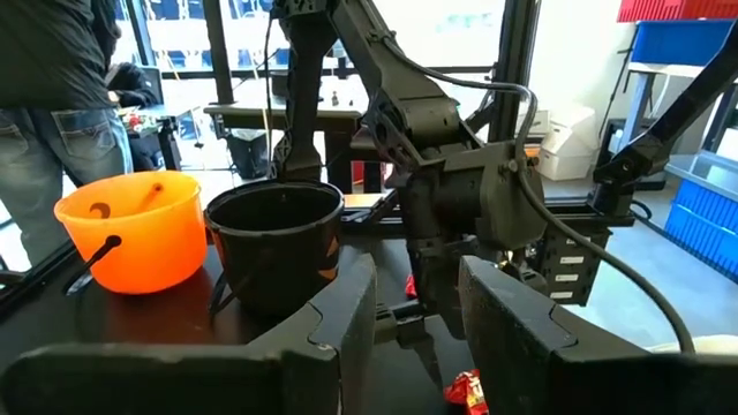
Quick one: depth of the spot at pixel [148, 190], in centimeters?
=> 59.8 centimeters
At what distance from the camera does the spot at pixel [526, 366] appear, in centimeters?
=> 6.3 centimeters
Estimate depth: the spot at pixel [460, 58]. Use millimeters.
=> 3164 millimeters
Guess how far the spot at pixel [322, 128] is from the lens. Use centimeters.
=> 102.7 centimeters
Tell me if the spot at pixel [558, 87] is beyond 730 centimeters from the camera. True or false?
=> false
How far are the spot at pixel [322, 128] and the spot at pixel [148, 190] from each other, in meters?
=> 0.522 meters
